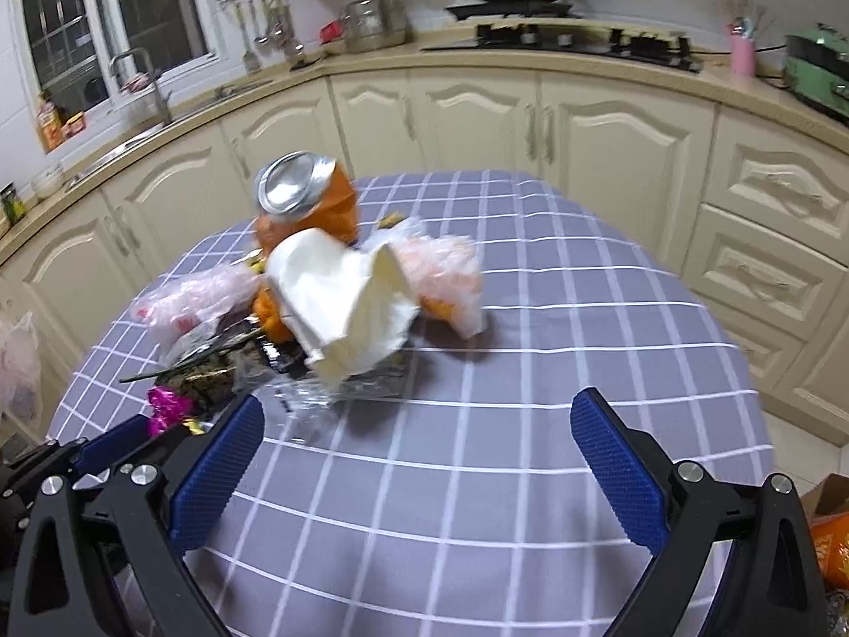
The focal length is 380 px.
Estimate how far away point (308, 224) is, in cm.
23.8
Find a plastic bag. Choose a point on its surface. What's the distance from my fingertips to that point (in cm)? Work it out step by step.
Where the fingertips would meet: pixel (420, 391), depth ≈ 12.9 cm
Plastic bag: pixel (443, 269), depth ≈ 20.8 cm
Forward = object depth − fingertip depth = 20.8 − 12.9 = 7.9 cm
Right of the fingertips ≈ 1.3 cm
Down from the fingertips ≈ -4.6 cm
Straight-line distance = √(forward² + right² + down²) = √(7.9² + 1.3² + (-4.6)²) = 9.2 cm
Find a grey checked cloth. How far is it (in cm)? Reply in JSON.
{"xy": [446, 536], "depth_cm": 14.6}
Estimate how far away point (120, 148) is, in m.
1.048
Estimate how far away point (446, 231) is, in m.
0.333
